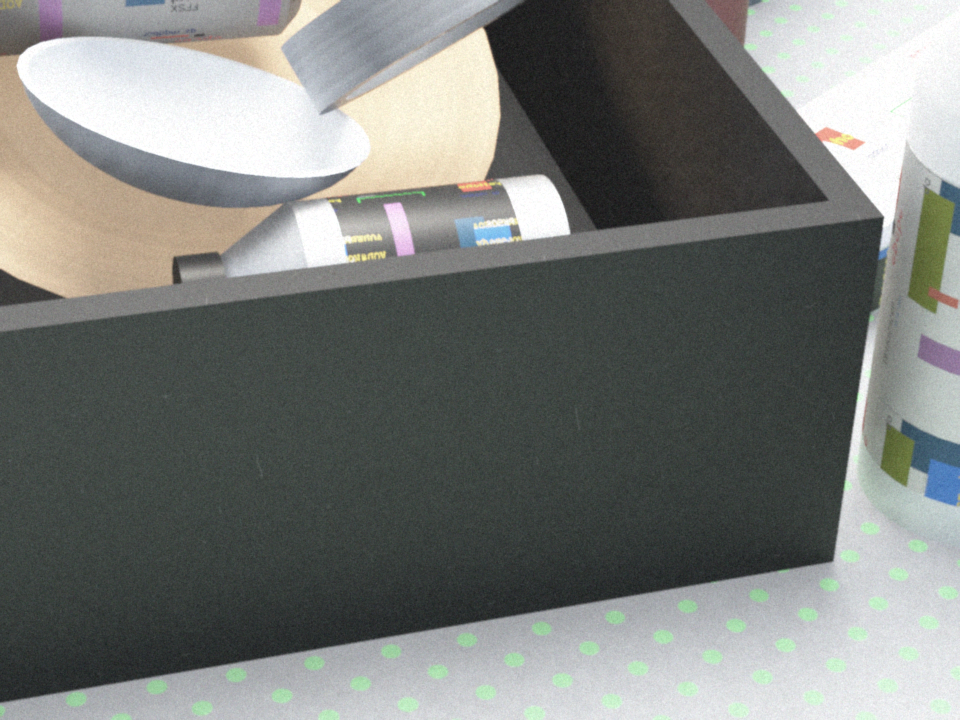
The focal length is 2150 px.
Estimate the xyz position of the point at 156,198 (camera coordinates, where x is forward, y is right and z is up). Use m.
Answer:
(0.729, -0.110, 0.055)

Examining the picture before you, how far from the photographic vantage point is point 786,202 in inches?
24.04

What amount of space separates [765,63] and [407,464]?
395 millimetres

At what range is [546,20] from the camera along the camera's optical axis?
818 millimetres

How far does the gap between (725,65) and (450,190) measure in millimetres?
91

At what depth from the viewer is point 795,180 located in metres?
0.602

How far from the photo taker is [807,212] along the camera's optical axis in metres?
0.575

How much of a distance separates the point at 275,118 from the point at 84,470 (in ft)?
0.657

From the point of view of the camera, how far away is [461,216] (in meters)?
0.646

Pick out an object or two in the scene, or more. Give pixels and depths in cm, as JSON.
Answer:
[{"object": "bowl", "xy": [188, 122], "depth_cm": 71.1}]

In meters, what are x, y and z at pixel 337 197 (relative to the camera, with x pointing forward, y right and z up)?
(0.653, -0.043, 0.049)

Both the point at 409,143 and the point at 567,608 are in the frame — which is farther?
the point at 409,143

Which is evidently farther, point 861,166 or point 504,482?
point 861,166

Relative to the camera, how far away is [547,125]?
0.837 meters

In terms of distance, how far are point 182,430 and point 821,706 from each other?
191 mm

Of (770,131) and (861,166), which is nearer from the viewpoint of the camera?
(770,131)

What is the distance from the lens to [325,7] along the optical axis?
2.612 feet

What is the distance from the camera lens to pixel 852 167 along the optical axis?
769mm
